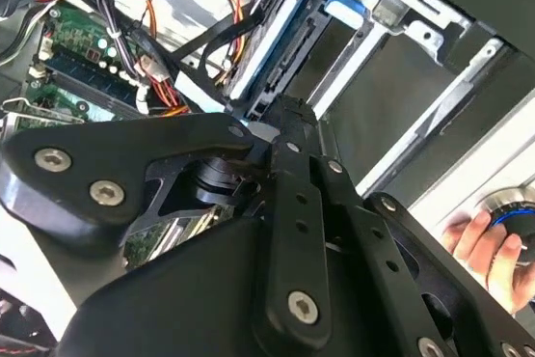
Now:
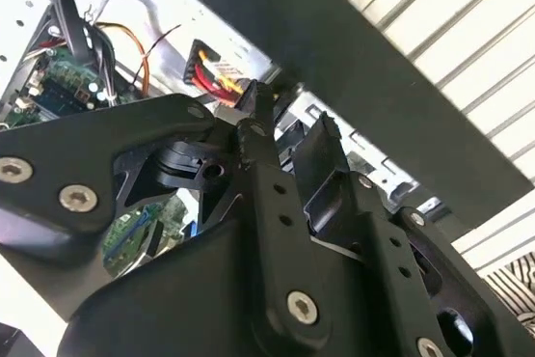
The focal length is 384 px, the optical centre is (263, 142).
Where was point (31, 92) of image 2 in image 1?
[41, 56]
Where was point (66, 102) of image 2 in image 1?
[78, 65]
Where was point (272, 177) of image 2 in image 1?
on the gripper
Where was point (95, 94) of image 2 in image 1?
[106, 50]
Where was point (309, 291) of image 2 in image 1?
on the gripper
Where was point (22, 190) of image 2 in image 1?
on the gripper
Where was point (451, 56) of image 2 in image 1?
out of view
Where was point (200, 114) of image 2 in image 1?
on the gripper
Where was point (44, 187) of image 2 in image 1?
on the gripper
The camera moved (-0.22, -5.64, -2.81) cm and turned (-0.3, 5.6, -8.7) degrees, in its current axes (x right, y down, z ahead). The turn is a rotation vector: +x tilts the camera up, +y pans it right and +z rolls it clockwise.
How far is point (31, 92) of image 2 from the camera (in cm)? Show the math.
In image 1: (41, 56)
Lens distortion: small
With the camera's turn undone = (41, 56) rotated by (0.3, -5.6, 8.7) degrees = (5, 11)
Disparity in y = 11 − 92 = -81 px
Pixels from centre = 11 − 142 = -131 px
Depth = (focal length × move down − pixels from centre × move ahead) ÷ disparity = (384 × (-5.64) − (-131) × (-2.81)) ÷ (-81) = (-2165.76 − 368.11) ÷ (-81) = -2533.87 ÷ (-81) = 31.3 cm
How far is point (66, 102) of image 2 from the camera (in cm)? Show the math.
In image 1: (78, 65)
Lens distortion: small
With the camera's turn undone = (78, 65) rotated by (0.3, -5.6, 8.7) degrees = (44, 27)
Disparity in y = 27 − 102 = -75 px
Pixels from centre = 27 − 142 = -115 px
Depth = (focal length × move down − pixels from centre × move ahead) ÷ disparity = (384 × (-5.64) − (-115) × (-2.81)) ÷ (-75) = (-2165.76 − 323.15) ÷ (-75) = -2488.91 ÷ (-75) = 33.2 cm
